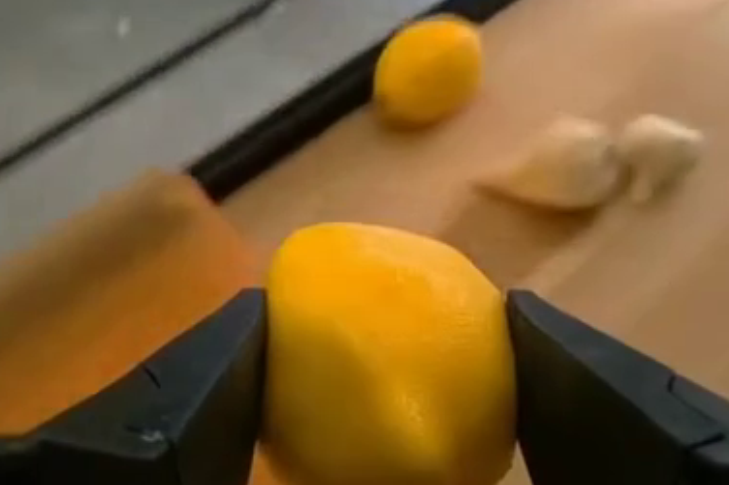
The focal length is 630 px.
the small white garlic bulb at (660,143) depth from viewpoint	29.9 centimeters.
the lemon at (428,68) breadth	5.9 centimeters.
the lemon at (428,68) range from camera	33.7 centimeters.
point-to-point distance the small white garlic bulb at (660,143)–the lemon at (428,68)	12.0 centimeters.
